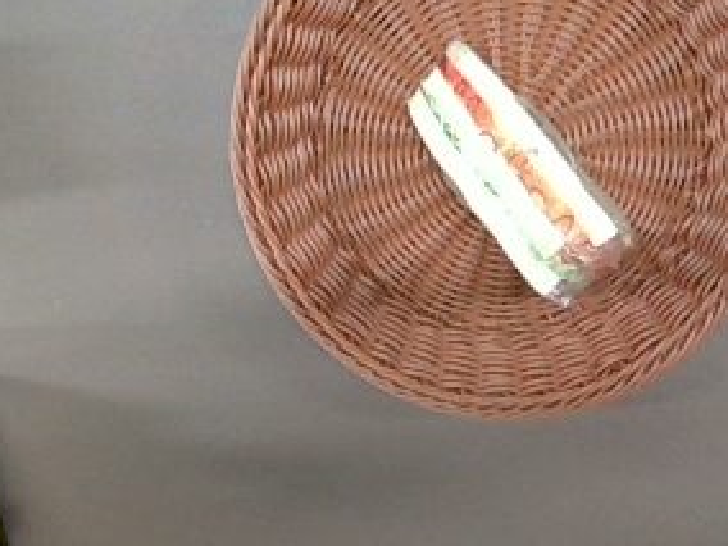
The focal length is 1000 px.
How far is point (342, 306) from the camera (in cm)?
56.6
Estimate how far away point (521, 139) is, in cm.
48.6
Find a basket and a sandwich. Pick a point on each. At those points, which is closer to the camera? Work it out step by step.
Basket: at (326, 249), depth ≈ 56.9 cm
Sandwich: at (516, 173), depth ≈ 48.2 cm
Comparison: 48.2 < 56.9
Answer: sandwich
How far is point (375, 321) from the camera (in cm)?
57.5
